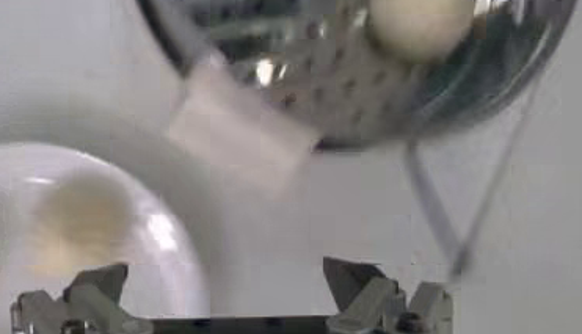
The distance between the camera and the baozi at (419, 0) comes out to 35.8 centimetres.
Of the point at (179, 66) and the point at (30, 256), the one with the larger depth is the point at (30, 256).
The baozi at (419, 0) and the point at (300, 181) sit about 22.5 centimetres from each other.
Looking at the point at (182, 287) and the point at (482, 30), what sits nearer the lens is the point at (482, 30).
